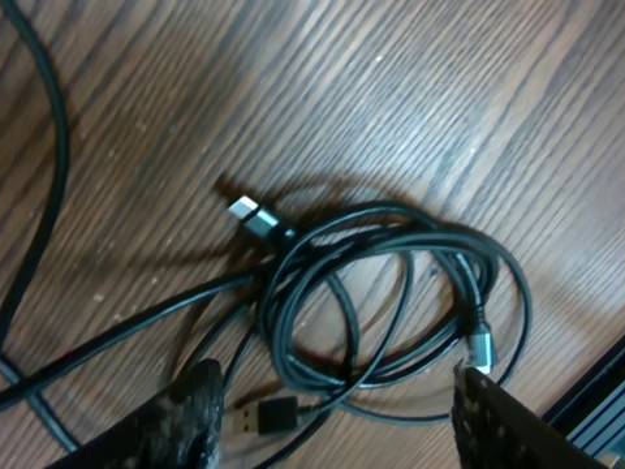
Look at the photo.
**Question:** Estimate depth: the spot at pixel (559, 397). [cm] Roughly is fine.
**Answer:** 28

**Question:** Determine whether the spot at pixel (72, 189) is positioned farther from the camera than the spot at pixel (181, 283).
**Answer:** No.

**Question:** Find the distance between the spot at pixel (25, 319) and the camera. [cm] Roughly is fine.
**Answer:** 15

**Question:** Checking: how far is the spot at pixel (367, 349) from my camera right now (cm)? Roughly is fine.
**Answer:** 21

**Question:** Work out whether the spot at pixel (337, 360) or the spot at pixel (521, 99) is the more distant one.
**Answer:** spot at pixel (337, 360)

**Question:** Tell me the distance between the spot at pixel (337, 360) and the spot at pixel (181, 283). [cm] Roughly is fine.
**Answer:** 8

